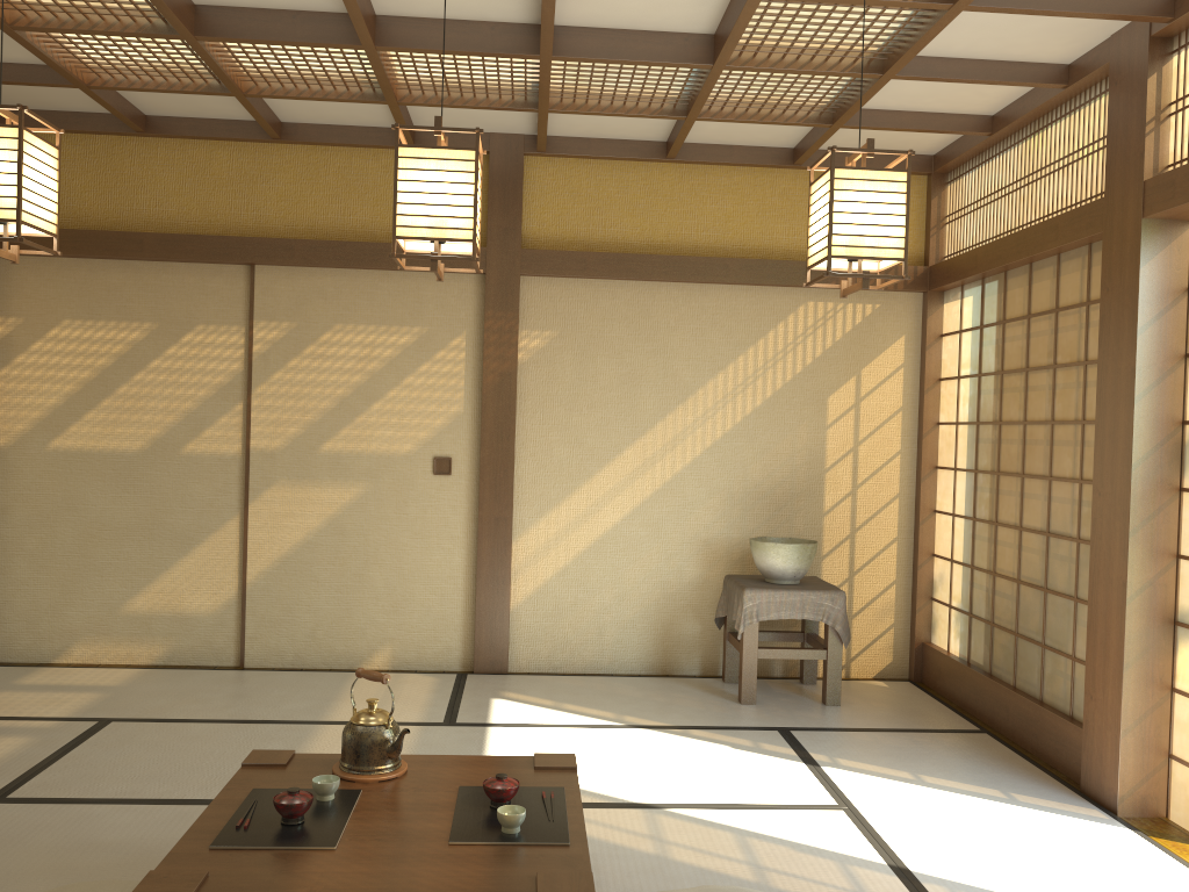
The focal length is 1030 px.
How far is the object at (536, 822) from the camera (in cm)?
274.5
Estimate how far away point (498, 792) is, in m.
2.75
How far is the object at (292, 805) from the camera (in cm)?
263.4
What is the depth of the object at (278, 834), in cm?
267.4
